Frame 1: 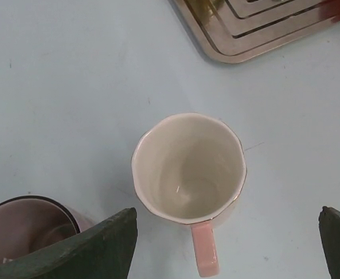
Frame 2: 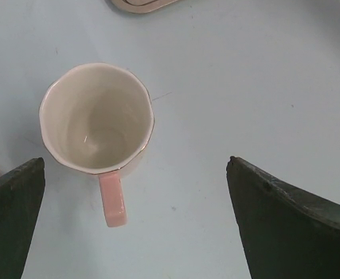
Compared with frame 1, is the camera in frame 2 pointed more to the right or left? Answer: Right.
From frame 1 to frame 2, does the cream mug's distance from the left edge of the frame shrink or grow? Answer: Shrink.
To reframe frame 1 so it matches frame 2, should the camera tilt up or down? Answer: Down.
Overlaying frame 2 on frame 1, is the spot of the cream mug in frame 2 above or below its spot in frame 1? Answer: Above.
